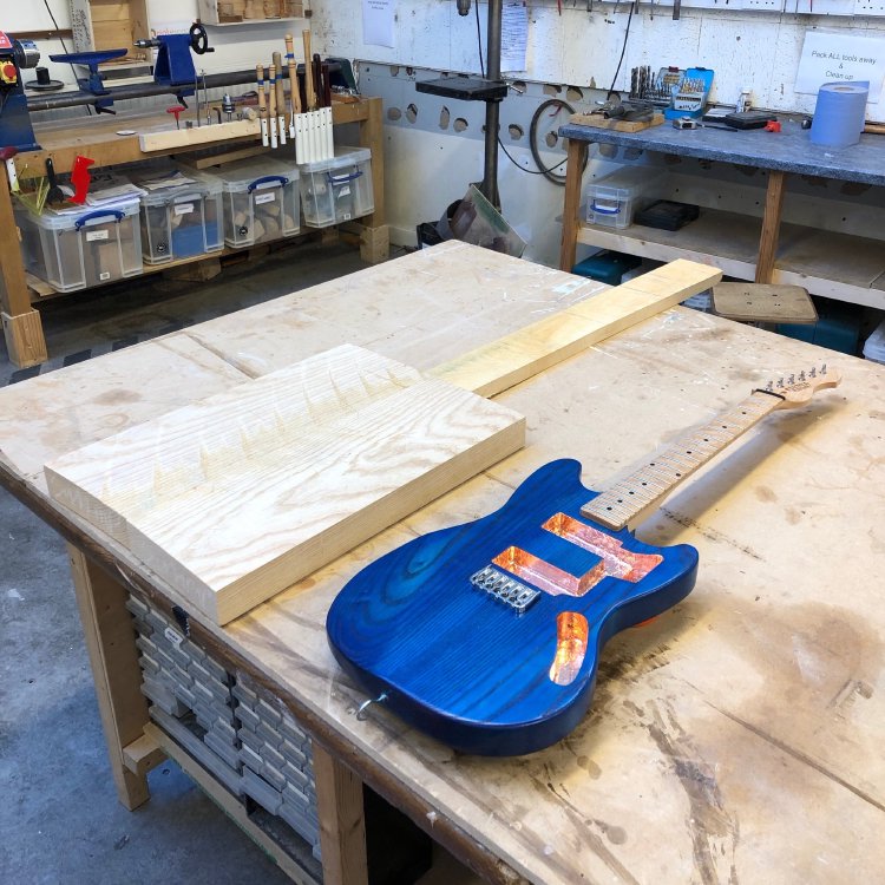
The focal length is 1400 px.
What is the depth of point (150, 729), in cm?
243.7
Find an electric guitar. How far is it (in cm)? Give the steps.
Position in the image: (528, 596)
Endpoints: (361, 713), (839, 377)
Apparent size = √((839 − 361)² + (713 − 377)²) = 584 px
True size ≈ 74.9 cm
Distance = focal length × true size ÷ apparent size = 1400 × 74.9 ÷ 584 = 179.6 cm
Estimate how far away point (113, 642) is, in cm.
234.2
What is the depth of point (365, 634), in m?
1.76
